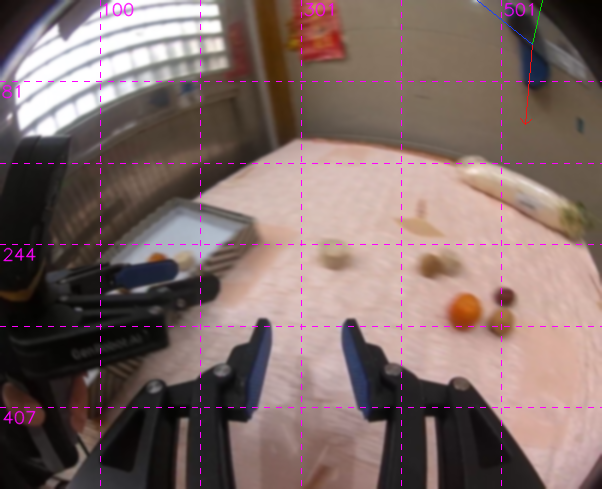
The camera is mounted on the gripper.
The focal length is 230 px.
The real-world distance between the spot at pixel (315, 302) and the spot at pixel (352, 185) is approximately 25.5 cm.
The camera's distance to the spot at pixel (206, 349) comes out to 19.9 cm.
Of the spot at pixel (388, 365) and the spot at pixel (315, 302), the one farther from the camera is the spot at pixel (315, 302).
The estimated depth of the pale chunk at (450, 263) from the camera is 21.5 cm.
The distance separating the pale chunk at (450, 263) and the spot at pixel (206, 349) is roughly 26.6 cm.
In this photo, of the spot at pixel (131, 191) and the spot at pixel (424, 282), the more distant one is the spot at pixel (131, 191).
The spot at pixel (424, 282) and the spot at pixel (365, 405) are 19.2 cm apart.
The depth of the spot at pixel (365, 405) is 6.7 cm.
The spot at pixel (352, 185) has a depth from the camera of 38.9 cm.
